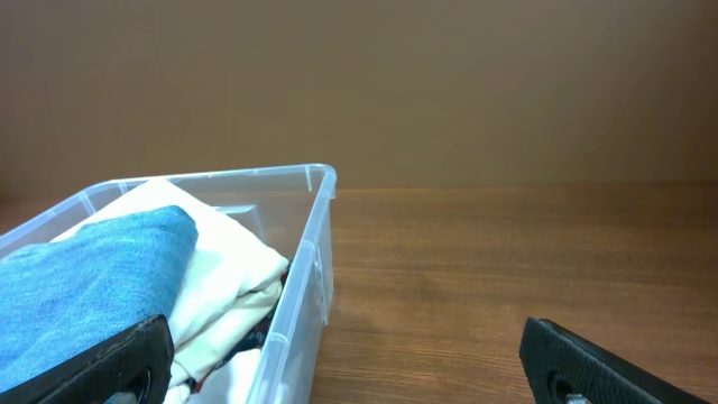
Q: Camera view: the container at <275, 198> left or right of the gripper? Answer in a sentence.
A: From the hand's current position, the container is to the left.
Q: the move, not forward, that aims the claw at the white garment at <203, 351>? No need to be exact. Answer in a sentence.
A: Depth aside, aligning with the white garment at <203, 351> needs a move of 11 cm left and 13 cm down.
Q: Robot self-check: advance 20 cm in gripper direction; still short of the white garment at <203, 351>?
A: No
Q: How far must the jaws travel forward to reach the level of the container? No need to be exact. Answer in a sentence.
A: Looking down the gripper's axis, the fingertips are behind the container by 28 cm.
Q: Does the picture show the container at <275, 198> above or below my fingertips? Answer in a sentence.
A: The container at <275, 198> appears above the fingertips in the picture.
